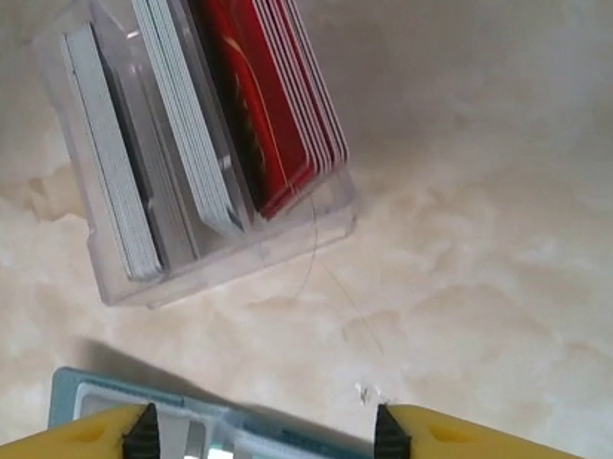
The credit cards at (x=264, y=73) lies ahead of the gripper tips, along the gripper axis, by 0.08 m.
Lining up the fingers on the credit cards at (x=264, y=73) means moving them 0.00 m left and 0.04 m up.
